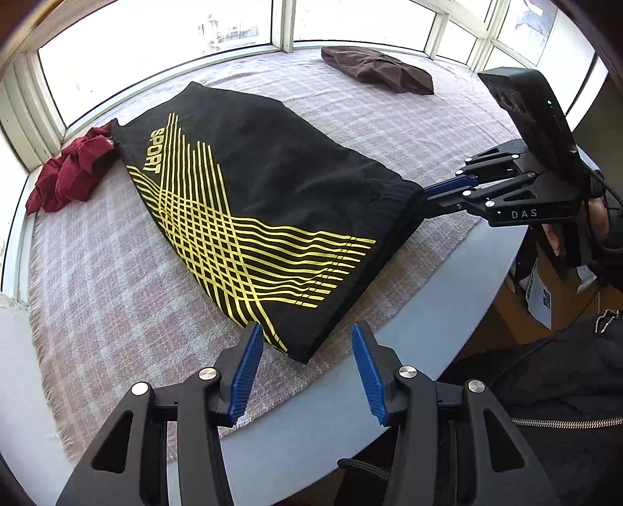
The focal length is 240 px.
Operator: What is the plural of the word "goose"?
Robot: Geese
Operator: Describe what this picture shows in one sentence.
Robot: A gripper holds the edge of a black garment with yellow line graphics on a checked cloth by curved windows, with two crumpled cloths nearby and another gripper's blue-tipped jaws in the foreground.
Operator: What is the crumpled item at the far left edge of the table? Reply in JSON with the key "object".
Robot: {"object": "dark red cloth"}
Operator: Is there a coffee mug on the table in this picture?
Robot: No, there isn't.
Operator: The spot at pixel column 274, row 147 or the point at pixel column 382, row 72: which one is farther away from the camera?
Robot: Probably the point at pixel column 382, row 72.
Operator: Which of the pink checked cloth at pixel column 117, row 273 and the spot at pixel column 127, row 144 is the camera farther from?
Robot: The spot at pixel column 127, row 144 lies farther out.
